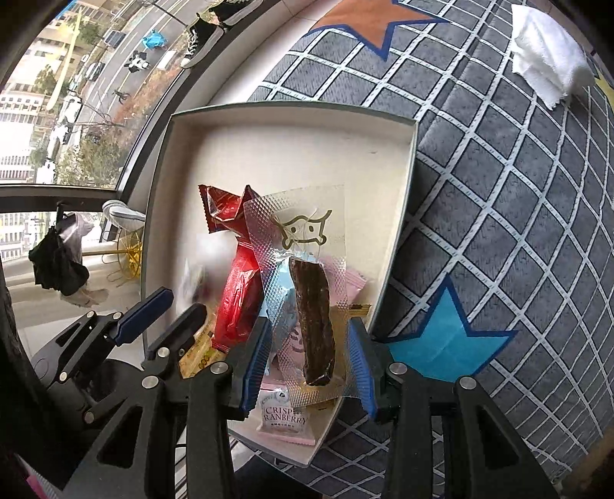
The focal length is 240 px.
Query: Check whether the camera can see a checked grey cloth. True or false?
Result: true
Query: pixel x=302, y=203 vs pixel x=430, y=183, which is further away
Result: pixel x=430, y=183
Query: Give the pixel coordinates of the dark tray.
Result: I'd need a view that shows the dark tray, and this one doesn't.
